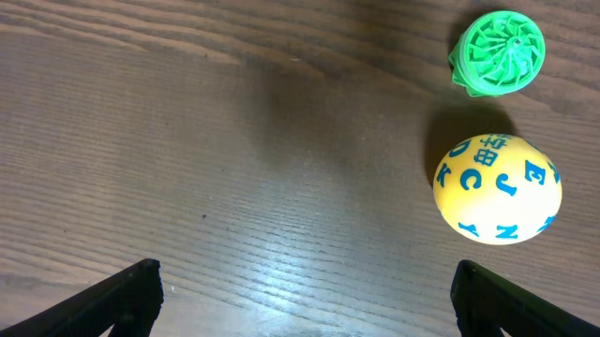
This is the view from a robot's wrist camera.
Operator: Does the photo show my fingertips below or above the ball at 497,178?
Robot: Below.
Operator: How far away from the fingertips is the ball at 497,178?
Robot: ~12.3 cm.
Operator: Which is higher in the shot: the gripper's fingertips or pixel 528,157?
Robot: Pixel 528,157.
